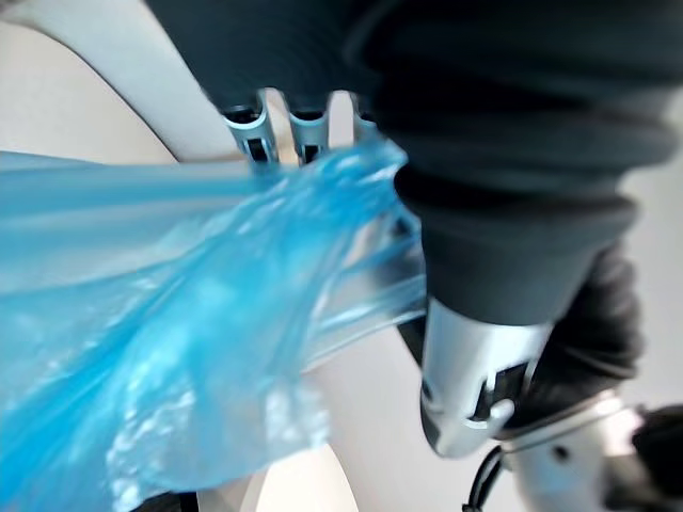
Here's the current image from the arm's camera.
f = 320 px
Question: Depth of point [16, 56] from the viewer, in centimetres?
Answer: 44.5 centimetres

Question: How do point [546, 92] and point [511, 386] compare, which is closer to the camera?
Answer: point [546, 92]

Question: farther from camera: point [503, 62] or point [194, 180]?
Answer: point [194, 180]

